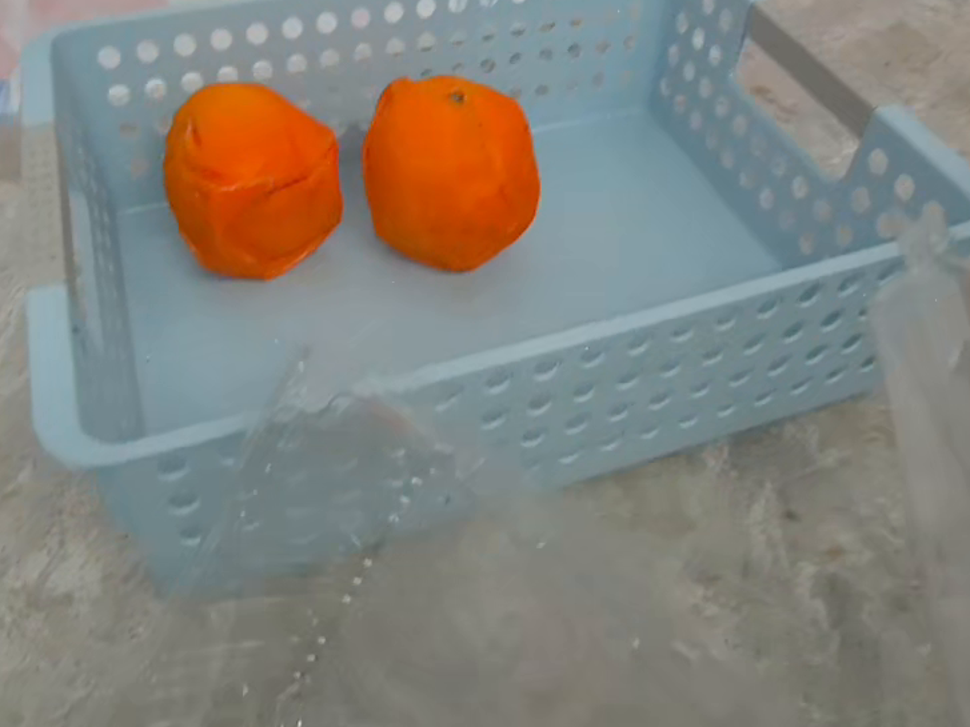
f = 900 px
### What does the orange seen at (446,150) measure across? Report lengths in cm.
Probably around 7.0 cm.

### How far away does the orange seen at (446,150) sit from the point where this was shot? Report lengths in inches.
About 13.7 in.

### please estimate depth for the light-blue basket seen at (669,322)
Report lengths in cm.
Its depth is about 26.0 cm.

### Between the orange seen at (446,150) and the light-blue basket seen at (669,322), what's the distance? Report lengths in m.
Around 0.126 m, point to point.

